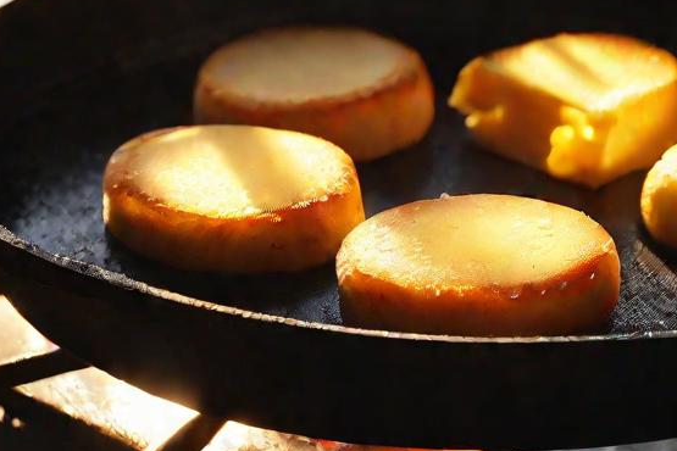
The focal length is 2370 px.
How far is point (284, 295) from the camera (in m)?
0.568
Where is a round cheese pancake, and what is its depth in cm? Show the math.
Location: (478, 269)
Opposite edges: (336, 267), (619, 269)
Size in the image = √((619 - 336)² + (269 - 267)²) = 283 px
Real size ≈ 6.4 cm
Depth = focal length × real size / size in the image = 2370 × 6.4 / 283 = 53.6 cm
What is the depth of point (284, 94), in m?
0.633
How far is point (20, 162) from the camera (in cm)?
62.1
